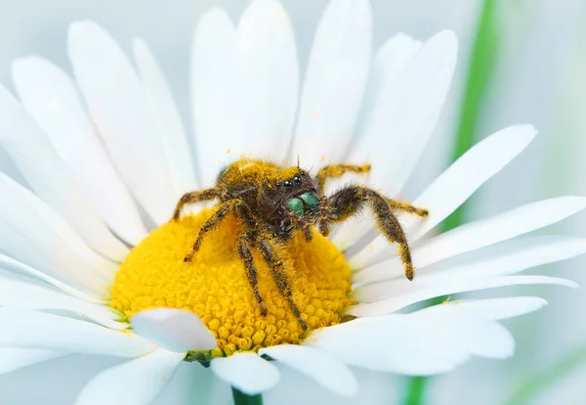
What is the longest dimension of the spider at [290, 213]?

1.6 cm

What is the longest dimension of the yellow flower center?

1.5 cm

The yellow flower center is how far from the camera?

8.8 cm

